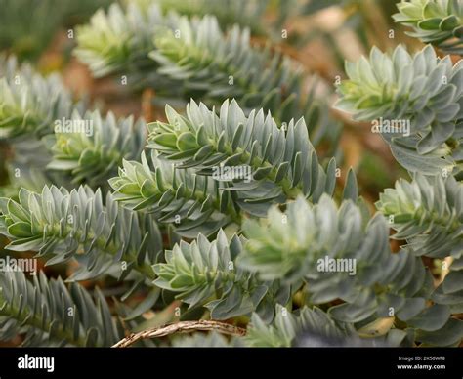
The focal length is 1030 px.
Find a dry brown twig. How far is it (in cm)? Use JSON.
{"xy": [182, 330], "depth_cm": 48.7}
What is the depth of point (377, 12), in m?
0.68
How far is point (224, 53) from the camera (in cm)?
57.5
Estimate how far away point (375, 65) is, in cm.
46.5
